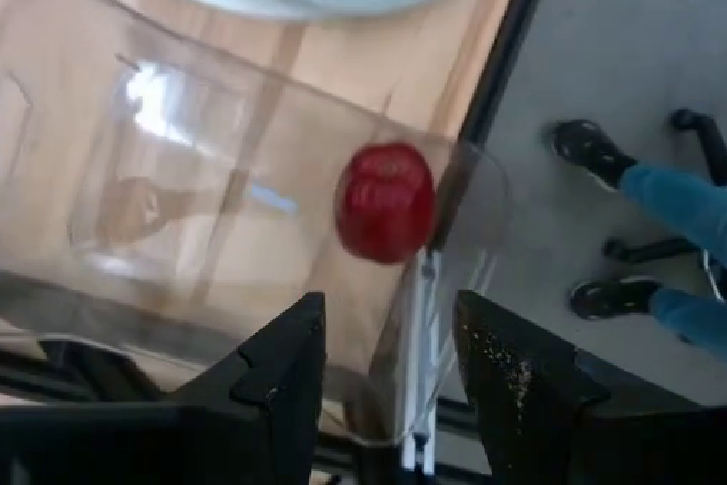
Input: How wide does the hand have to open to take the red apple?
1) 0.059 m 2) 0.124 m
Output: 1
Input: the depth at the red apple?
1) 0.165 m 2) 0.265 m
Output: 2
